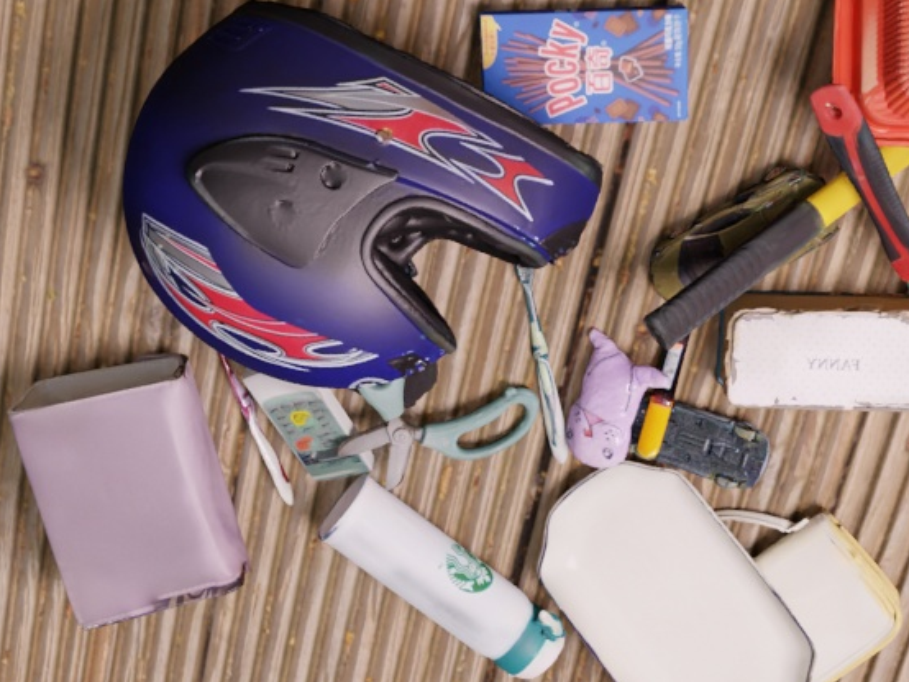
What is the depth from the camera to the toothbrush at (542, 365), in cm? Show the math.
Edge pixels: (526, 267), (562, 464)
Physical size across the view ≈ 16.4 cm
Size in pixels = sqrt((562 - 526)^2 + (464 - 267)^2) = 200 px
Focal length ≈ 1510 px
Distance from the camera = focal length * physical size / size in pixels = 1510 * 16.4 / 200 = 123.8 cm
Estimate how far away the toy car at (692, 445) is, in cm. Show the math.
Edge pixels: (635, 419), (766, 463)
Physical size across the view ≈ 11.4 cm
Size in pixels = sqrt((766 - 635)^2 + (463 - 419)^2) = 138 px
Distance from the camera = focal length * physical size / size in pixels = 1510 * 11.4 / 138 = 124.7 cm
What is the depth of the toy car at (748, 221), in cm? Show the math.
Edge pixels: (654, 289), (824, 184)
Physical size across the view ≈ 15.7 cm
Size in pixels = sqrt((824 - 654)^2 + (289 - 184)^2) = 200 px
Distance from the camera = focal length * physical size / size in pixels = 1510 * 15.7 / 200 = 118.5 cm
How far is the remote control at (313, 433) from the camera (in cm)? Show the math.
Edge pixels: (251, 371), (327, 481)
Physical size across the view ≈ 10.8 cm
Size in pixels = sqrt((327 - 251)^2 + (481 - 371)^2) = 134 px
Distance from the camera = focal length * physical size / size in pixels = 1510 * 10.8 / 134 = 121.7 cm
